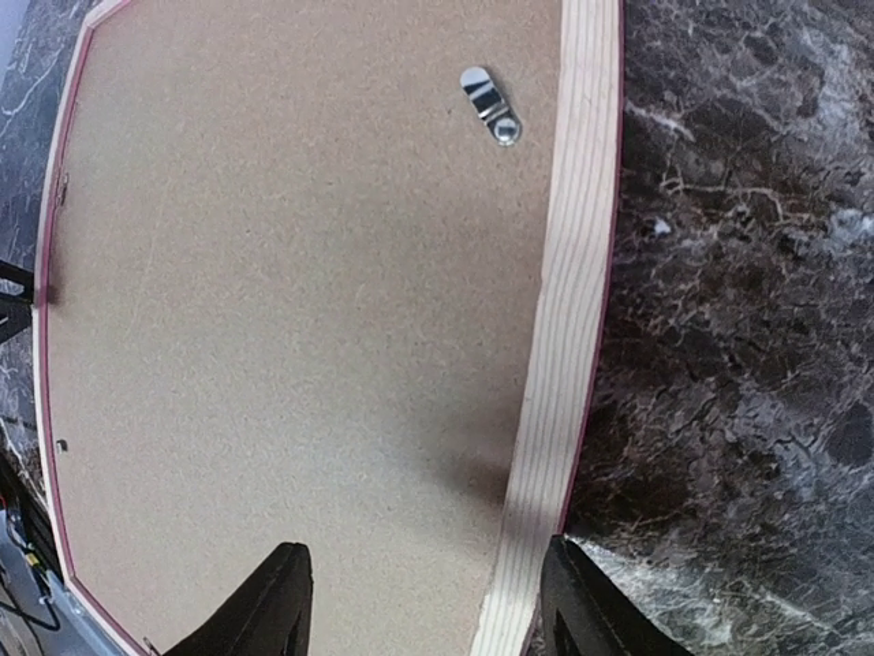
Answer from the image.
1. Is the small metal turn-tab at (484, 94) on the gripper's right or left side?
right
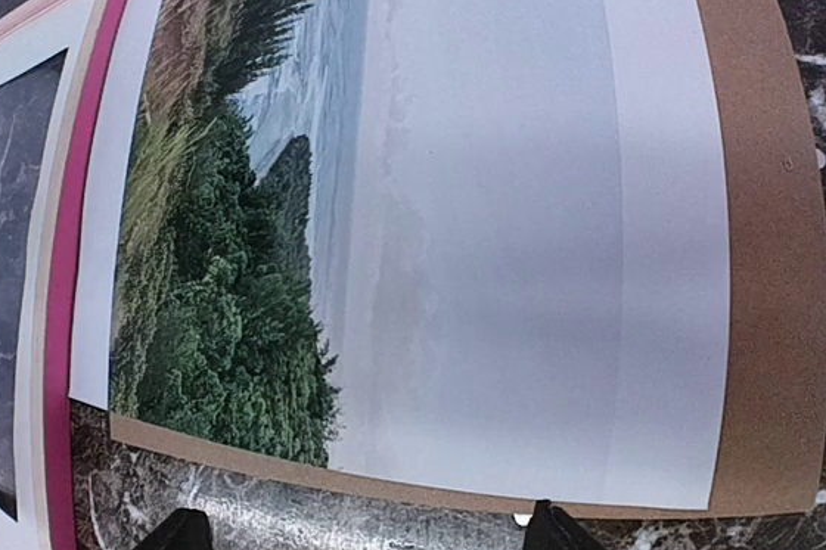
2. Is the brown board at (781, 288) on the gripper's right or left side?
right
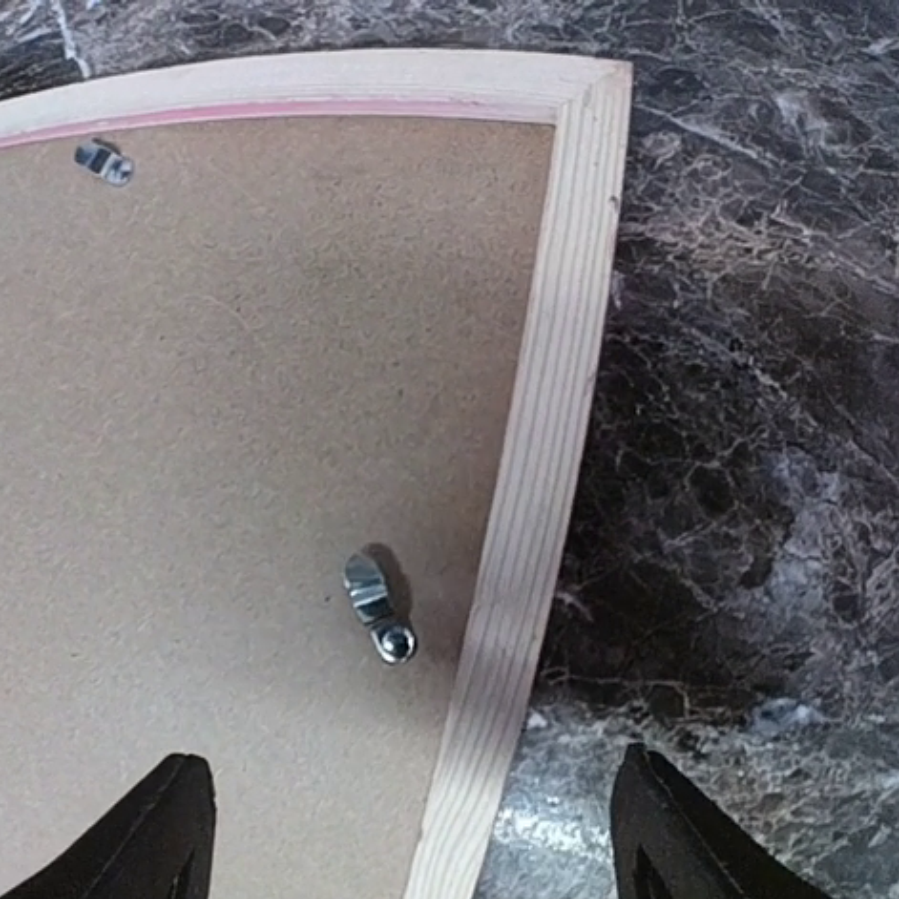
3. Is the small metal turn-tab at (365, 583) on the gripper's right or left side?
left
